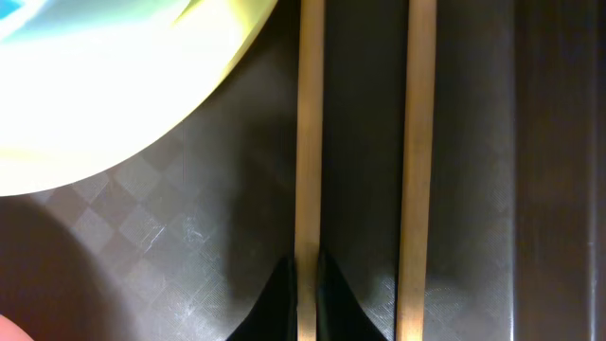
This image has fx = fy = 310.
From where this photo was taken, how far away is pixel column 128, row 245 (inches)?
4.1 inches

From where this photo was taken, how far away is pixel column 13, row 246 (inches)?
4.2 inches

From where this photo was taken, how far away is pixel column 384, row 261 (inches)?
3.8 inches

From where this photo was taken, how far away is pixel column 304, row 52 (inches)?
3.6 inches

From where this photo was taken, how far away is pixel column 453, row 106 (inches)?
3.6 inches

